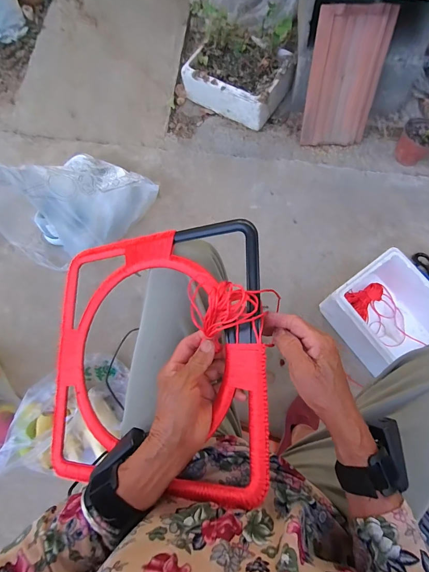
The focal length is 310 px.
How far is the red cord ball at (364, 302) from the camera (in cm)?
85.0
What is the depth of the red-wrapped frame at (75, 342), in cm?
40.7
